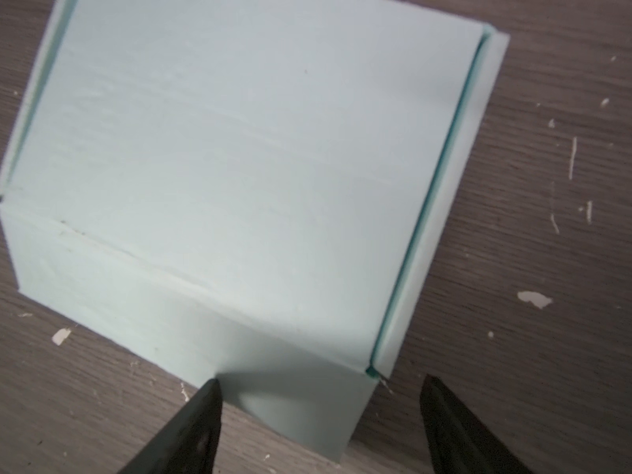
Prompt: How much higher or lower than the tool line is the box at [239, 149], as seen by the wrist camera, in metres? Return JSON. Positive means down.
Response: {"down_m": -0.073}

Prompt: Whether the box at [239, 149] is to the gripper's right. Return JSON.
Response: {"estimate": false}

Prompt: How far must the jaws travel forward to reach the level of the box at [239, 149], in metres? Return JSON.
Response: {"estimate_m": 0.028}

